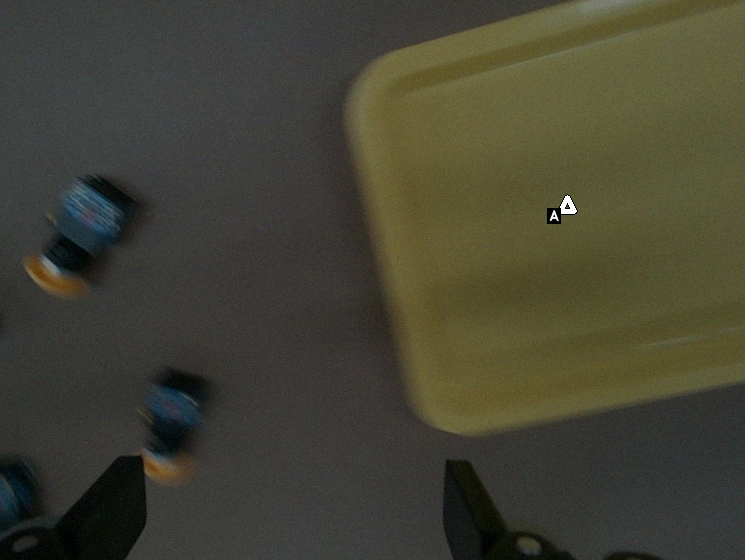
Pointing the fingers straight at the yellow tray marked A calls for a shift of 169 mm to the right and 93 mm up.
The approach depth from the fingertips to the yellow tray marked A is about 186 mm.
